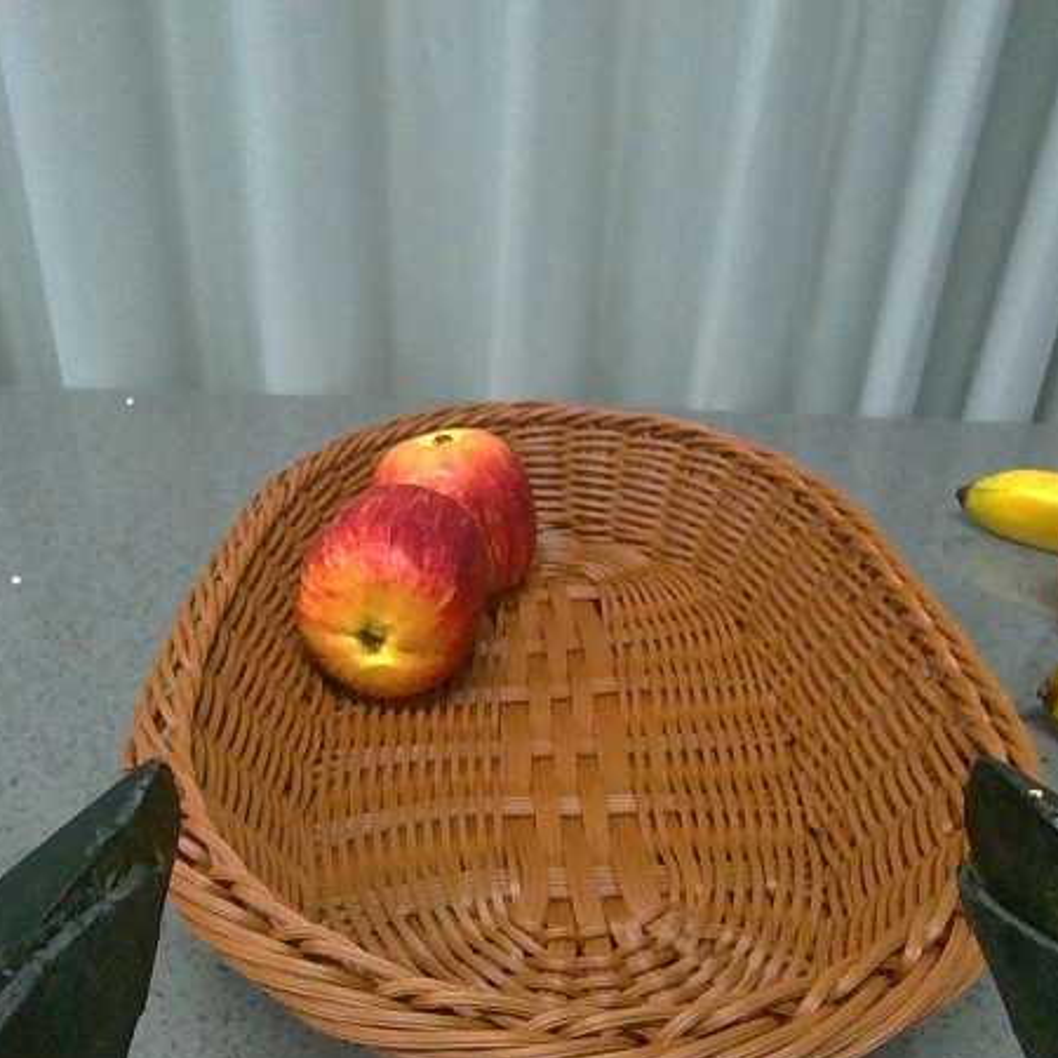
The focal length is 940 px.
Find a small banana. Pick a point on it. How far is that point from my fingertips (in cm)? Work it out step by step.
Where the fingertips would meet: at (554, 775), depth ≈ 10.2 cm
Small banana: at (1033, 506), depth ≈ 47.7 cm
Forward = object depth − fingertip depth = 47.7 − 10.2 = 37.5 cm
Right of the fingertips ≈ 27.9 cm
Down from the fingertips ≈ -5.8 cm
Total distance = √(forward² + right² + down²) = √(37.5² + 27.9² + (-5.8)²) = 47.1 cm
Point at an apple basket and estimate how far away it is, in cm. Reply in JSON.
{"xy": [626, 875], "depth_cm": 26.9}
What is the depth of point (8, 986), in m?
0.069
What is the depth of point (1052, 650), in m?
0.404
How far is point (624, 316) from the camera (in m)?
0.671
